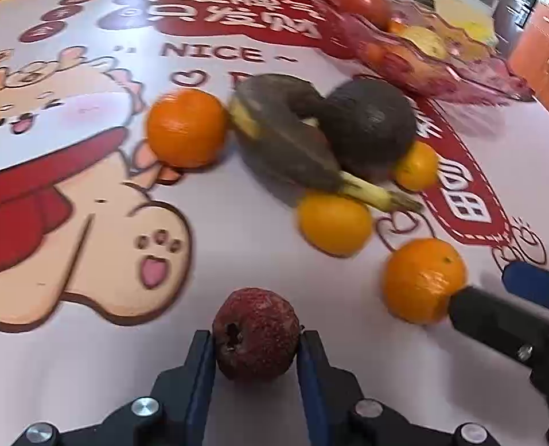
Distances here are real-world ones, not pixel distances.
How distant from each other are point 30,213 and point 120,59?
175 mm

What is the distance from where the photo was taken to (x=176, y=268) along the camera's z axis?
150 millimetres

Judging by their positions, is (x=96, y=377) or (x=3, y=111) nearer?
(x=96, y=377)

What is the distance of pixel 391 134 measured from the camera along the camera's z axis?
7.08 inches

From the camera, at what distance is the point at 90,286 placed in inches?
5.30

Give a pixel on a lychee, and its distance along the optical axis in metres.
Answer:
[256,342], 0.107 metres

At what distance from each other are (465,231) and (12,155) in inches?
11.64

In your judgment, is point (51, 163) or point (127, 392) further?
point (51, 163)

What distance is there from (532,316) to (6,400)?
0.197 metres

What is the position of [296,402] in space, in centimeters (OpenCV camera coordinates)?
(1.0, 6.9, 12.5)

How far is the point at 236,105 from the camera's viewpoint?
0.165 meters

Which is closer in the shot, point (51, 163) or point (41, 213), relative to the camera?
point (41, 213)

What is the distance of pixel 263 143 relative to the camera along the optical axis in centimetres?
15.0

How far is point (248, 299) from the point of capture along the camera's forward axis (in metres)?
0.116

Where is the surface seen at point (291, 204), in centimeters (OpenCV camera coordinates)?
(0.9, -1.0, 19.0)

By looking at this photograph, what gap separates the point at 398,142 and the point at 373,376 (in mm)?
121

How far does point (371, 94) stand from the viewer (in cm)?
18.3

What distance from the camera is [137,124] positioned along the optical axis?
20.7 centimetres
